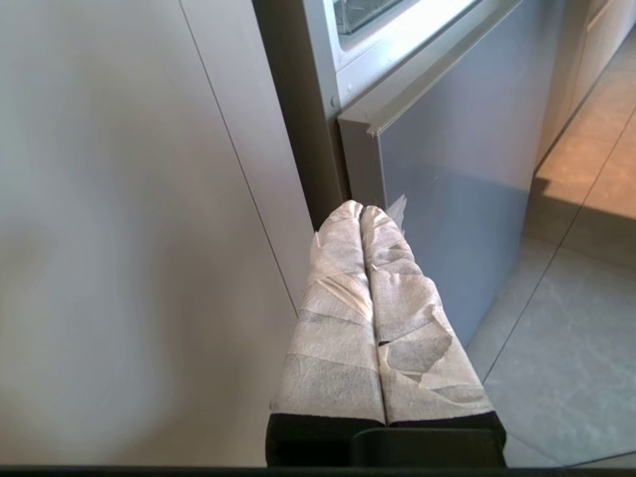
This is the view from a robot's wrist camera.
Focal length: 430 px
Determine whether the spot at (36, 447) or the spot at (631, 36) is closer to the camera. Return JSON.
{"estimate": "spot at (36, 447)"}
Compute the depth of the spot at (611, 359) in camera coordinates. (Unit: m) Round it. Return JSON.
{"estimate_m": 0.99}
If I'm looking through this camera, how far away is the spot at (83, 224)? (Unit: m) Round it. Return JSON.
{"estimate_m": 0.28}
